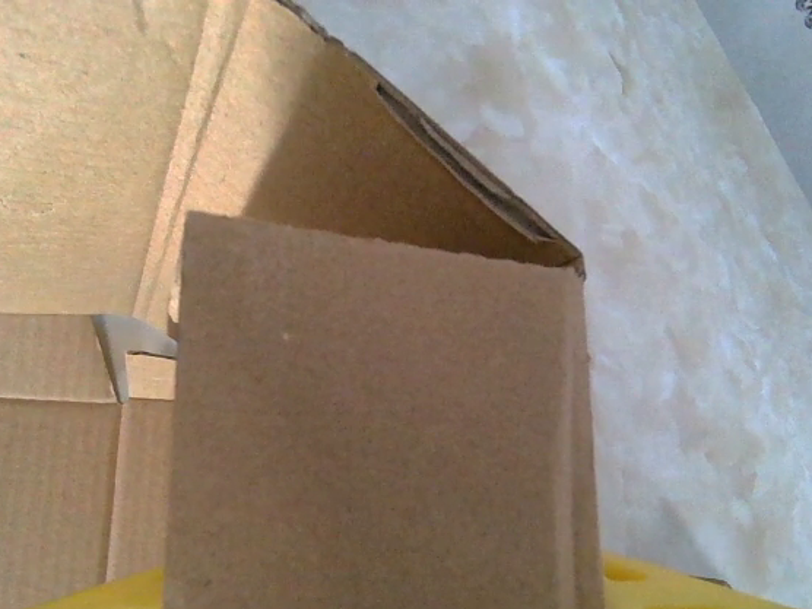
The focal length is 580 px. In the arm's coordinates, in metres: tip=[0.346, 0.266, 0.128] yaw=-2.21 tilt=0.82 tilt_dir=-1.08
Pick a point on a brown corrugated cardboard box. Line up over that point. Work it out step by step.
Brown corrugated cardboard box: at (22, 489)
Where the gripper would land: (404, 573)
Offset right in the image ≈ -0.070 m
Offset up in the image ≈ 0.017 m
Image right, in the arm's axes = (cos(yaw), sin(yaw)) = (cos(-2.21), sin(-2.21)) = (-0.597, -0.803)
Image up, in the arm's axes = (-sin(yaw), cos(yaw)) = (0.803, -0.597)
Move = offset right * image right + offset up * image up = -0.070 * (-0.597, -0.803) + 0.017 * (0.803, -0.597) = (0.055, 0.046) m
Goal = tip + move = (0.346, 0.266) + (0.055, 0.046) = (0.401, 0.312) m
Length of the move = sqrt(0.055^2 + 0.046^2) = 0.072 m
Lined up before moving (within 0.02 m)? 0.072 >= 0.02, so no
